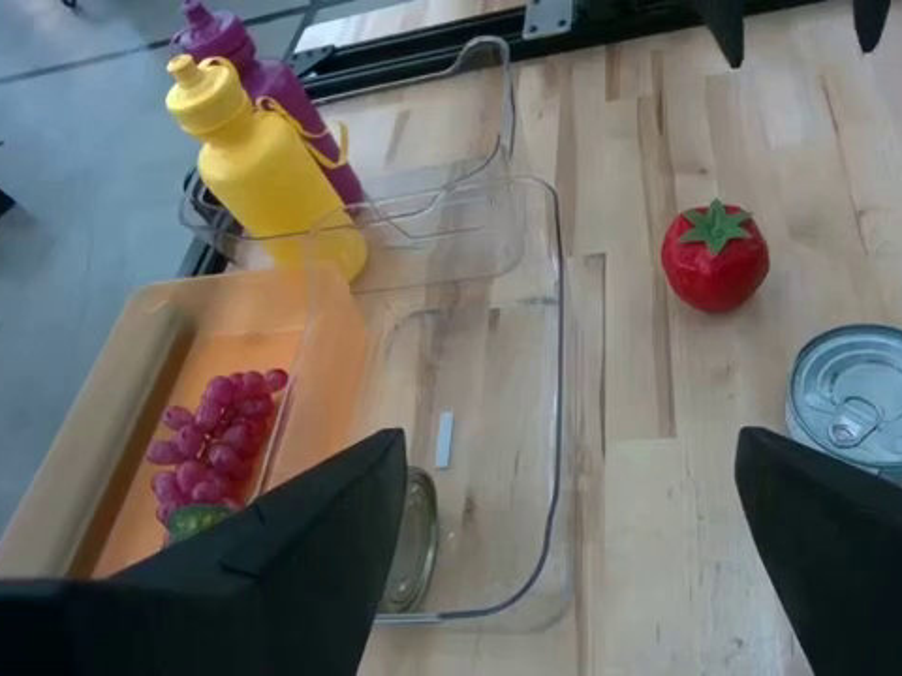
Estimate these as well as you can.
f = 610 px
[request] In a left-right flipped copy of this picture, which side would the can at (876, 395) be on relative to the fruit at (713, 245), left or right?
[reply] Left
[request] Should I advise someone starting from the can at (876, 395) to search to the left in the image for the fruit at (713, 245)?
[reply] Yes
